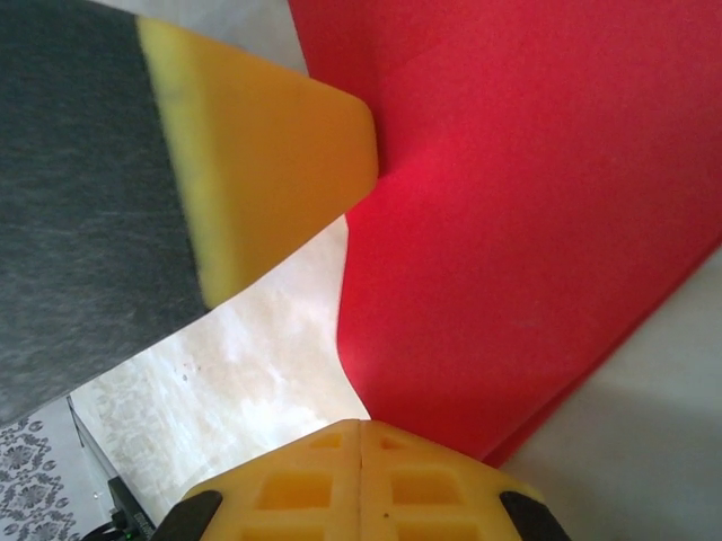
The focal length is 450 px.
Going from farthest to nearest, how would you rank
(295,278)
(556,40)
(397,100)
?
(295,278), (397,100), (556,40)

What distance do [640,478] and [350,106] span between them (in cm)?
7.0

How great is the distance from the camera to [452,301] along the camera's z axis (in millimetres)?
78

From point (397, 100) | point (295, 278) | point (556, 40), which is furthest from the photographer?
point (295, 278)

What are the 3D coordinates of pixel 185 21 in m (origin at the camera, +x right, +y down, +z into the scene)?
(-0.049, -0.071, 0.122)

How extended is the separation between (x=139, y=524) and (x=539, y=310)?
16.15 inches

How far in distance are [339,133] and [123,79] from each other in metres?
0.033

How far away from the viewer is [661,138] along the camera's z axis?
5.1 centimetres

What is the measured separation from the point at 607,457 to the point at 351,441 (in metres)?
0.041

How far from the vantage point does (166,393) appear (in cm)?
23.0

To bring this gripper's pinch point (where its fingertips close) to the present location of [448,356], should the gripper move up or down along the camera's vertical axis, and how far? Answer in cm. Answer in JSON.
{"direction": "up", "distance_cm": 2.0}

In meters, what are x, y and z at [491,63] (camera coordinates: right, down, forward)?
(0.019, -0.030, 0.063)

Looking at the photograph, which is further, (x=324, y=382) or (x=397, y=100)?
(x=324, y=382)

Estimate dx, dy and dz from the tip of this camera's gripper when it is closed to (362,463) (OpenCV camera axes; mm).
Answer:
(0, -5, -22)

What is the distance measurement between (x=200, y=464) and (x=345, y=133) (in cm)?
20.5

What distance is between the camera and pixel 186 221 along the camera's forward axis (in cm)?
4.7

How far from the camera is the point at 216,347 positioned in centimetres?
16.5

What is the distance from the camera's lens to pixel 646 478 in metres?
0.062

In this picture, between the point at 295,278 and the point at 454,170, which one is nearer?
the point at 454,170

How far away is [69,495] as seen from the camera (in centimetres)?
54.1

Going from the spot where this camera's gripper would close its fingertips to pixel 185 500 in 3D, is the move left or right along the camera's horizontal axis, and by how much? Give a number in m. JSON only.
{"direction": "left", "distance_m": 0.025}

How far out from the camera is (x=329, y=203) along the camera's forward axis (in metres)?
0.068

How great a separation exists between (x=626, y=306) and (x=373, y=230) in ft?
0.151

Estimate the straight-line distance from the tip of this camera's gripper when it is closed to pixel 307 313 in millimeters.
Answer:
36

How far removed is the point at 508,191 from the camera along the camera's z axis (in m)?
0.066

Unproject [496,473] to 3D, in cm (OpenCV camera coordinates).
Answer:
(2.1, 3.1, 6.8)

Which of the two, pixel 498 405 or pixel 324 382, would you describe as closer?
pixel 498 405
